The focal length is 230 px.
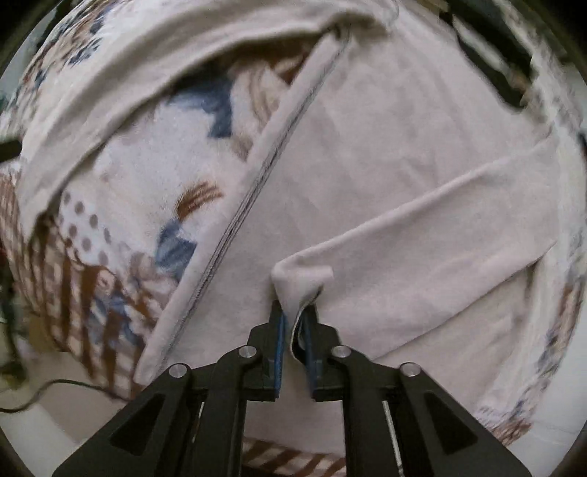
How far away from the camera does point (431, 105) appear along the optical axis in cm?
13.1

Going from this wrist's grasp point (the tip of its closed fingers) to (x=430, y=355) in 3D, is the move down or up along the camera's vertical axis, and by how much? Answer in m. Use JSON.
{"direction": "down", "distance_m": 0.038}

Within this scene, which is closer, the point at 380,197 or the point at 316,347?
the point at 316,347

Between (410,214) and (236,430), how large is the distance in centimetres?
13.8

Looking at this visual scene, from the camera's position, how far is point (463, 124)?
0.417 feet

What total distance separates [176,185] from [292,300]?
108 mm

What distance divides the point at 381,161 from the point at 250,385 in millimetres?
136

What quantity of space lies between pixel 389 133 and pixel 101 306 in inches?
10.11

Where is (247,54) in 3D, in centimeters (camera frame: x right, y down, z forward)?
(-3.8, -16.7, 14.1)

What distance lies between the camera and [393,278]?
0.128 meters

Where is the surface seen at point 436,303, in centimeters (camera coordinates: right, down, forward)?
(9.3, 3.5, 12.2)

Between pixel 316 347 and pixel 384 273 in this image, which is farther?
pixel 384 273

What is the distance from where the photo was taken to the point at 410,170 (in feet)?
0.426

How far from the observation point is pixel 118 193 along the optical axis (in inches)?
5.41

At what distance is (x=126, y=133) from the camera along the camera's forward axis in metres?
0.138

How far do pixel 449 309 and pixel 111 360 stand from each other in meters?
0.266

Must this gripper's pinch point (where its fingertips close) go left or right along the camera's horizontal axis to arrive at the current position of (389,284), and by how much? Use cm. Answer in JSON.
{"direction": "right", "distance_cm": 5.8}

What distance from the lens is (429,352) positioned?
0.126 m

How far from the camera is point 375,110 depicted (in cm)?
13.0

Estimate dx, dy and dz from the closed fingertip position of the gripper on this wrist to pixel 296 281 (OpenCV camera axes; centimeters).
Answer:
(0.1, -2.1, -2.3)

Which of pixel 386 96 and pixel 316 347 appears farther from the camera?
pixel 386 96

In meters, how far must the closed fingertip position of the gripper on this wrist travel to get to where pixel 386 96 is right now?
0.163

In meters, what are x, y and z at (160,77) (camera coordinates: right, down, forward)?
(-0.116, -0.150, 0.132)

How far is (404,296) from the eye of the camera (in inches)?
4.96

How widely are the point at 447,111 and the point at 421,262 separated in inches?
5.20
